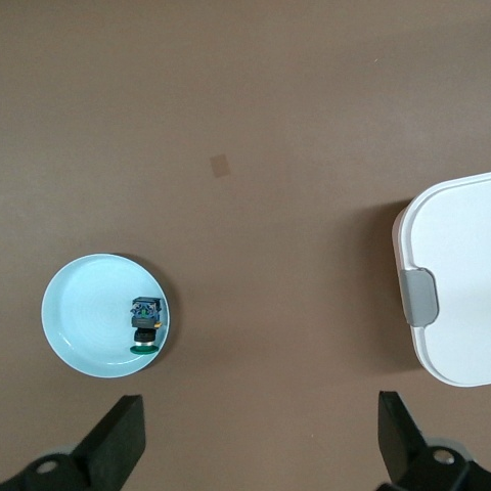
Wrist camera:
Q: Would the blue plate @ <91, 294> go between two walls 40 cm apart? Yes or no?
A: Yes.
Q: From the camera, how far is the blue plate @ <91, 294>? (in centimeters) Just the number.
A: 58.0
